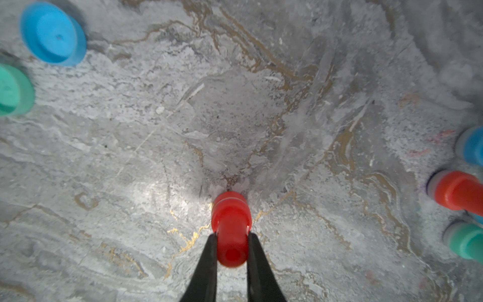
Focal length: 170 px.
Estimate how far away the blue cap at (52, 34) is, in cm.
8.7
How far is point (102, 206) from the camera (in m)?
0.115
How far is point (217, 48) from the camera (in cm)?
9.9
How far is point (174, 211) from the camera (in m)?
0.120
